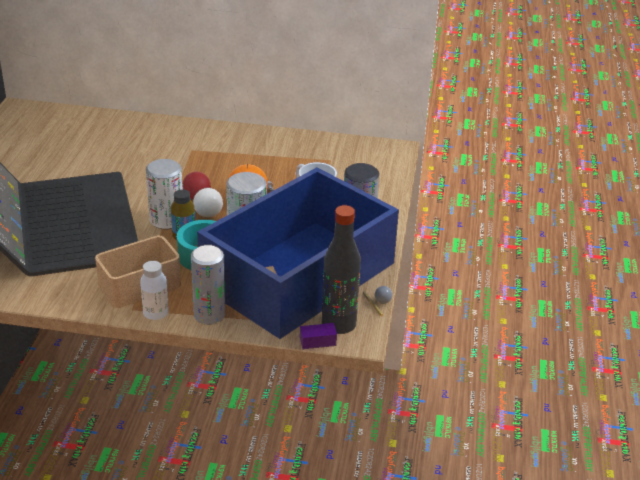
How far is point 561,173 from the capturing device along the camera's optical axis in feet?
11.44

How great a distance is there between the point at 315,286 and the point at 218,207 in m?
0.34

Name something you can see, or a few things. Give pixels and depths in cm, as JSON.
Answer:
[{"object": "can", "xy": [162, 190], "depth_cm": 191.7}]

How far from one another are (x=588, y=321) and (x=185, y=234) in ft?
4.59

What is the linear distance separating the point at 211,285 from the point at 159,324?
0.13 metres

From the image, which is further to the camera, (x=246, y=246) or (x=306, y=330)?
(x=246, y=246)

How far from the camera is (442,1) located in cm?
465.8

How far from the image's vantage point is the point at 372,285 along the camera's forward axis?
72.99 inches

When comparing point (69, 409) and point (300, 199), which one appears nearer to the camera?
point (300, 199)

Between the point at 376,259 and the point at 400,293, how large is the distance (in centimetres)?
68.7

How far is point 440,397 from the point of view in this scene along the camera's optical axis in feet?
8.52

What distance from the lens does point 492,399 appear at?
2.60 m

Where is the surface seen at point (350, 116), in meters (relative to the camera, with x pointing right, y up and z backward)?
(0.067, 0.271, -2.268)

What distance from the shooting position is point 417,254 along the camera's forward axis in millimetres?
3086

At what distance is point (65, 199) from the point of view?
79.77 inches

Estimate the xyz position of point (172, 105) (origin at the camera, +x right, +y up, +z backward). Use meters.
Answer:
(-0.332, 0.302, -2.324)

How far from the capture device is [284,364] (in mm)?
2677

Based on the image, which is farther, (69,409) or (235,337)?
(69,409)
